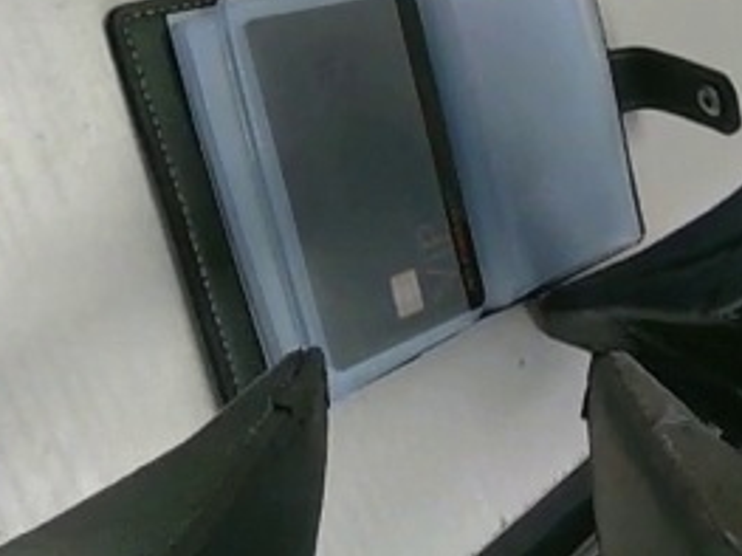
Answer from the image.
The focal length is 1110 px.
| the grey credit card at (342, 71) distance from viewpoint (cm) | 26.9 |
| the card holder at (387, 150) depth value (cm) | 27.8 |
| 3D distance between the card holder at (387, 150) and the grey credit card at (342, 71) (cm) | 2.3 |
